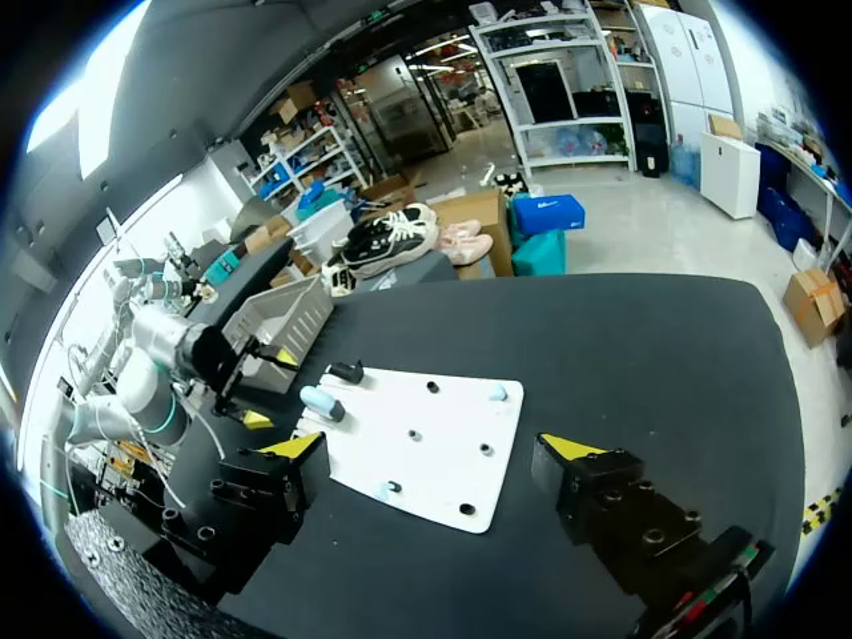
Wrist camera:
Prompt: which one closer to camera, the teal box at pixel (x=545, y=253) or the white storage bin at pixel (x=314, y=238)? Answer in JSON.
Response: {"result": "teal box"}

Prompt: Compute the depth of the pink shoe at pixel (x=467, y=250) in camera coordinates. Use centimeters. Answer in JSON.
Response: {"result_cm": 87.7}

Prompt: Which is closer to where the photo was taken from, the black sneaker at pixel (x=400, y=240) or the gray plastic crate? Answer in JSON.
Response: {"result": "gray plastic crate"}

